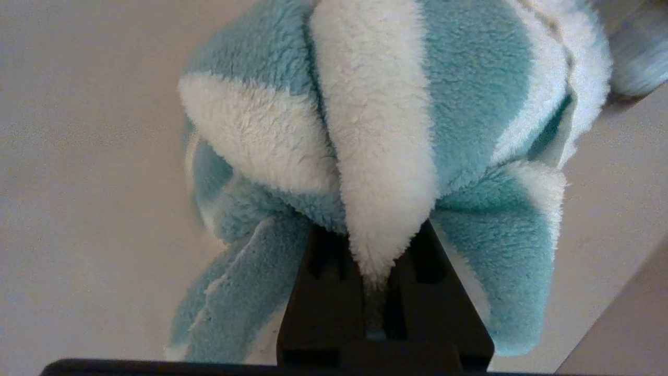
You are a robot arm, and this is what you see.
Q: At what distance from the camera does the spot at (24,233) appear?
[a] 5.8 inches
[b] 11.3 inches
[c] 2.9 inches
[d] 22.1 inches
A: [b] 11.3 inches
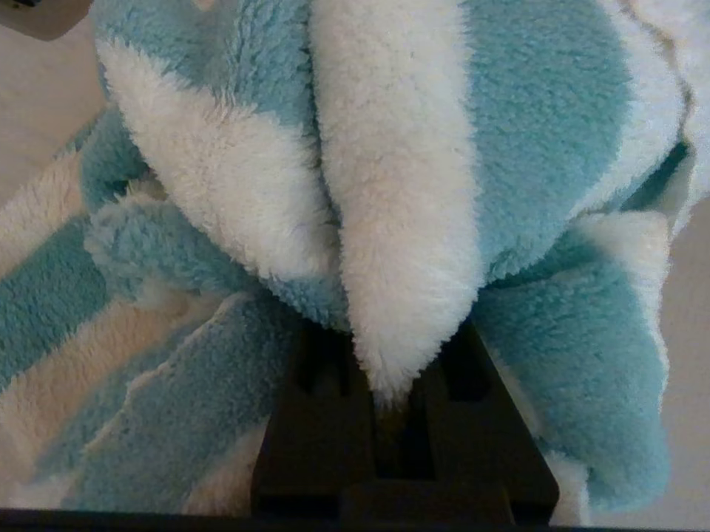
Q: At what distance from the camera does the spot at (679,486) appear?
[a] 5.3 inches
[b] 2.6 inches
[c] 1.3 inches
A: [a] 5.3 inches
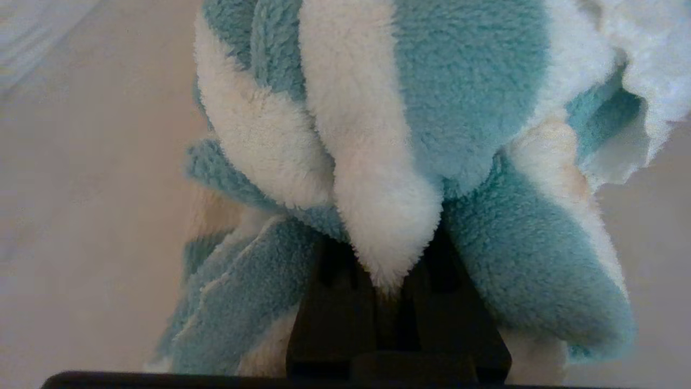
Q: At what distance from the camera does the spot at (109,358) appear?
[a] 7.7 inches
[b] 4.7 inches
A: [a] 7.7 inches
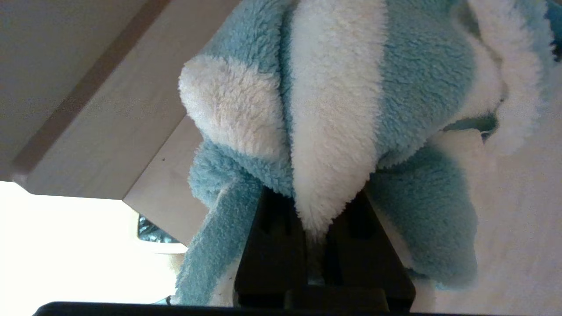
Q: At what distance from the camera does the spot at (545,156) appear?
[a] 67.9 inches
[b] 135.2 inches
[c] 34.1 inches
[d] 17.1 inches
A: [d] 17.1 inches
